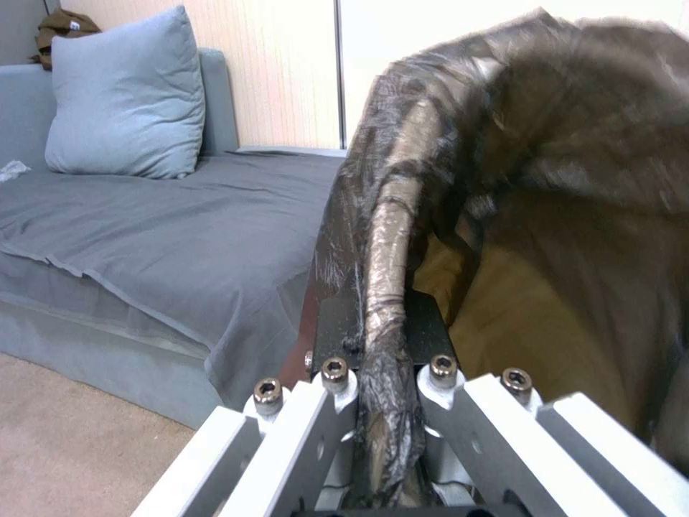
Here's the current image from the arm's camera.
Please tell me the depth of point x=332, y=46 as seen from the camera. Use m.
1.091m.

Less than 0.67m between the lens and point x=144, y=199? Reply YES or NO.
NO

